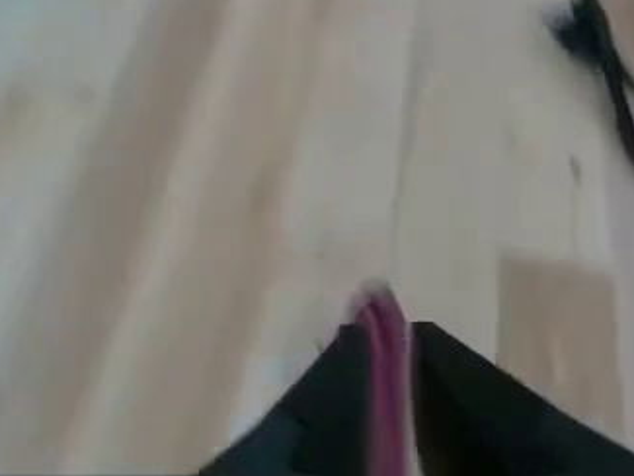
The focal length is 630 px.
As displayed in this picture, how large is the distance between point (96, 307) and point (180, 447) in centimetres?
5.9

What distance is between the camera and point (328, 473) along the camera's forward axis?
58 mm

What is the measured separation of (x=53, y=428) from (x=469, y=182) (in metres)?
0.182

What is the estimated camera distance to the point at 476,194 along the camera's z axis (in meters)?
0.263

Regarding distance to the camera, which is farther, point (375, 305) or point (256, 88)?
point (256, 88)

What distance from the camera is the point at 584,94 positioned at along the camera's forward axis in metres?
0.297

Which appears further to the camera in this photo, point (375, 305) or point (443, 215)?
point (443, 215)

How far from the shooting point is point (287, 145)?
0.267 m

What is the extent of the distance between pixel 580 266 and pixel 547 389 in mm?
55

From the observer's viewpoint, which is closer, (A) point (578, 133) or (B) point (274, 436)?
(B) point (274, 436)

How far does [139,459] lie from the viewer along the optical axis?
0.200m

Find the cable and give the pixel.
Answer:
(379, 381)

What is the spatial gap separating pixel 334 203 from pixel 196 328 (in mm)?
74

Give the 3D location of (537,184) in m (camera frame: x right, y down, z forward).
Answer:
(0.094, -0.023, 0.268)

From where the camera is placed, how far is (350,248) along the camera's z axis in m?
0.245

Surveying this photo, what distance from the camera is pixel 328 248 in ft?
0.802

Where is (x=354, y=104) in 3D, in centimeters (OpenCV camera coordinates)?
(1.7, -5.9, 28.2)

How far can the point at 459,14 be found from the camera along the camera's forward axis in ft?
1.042
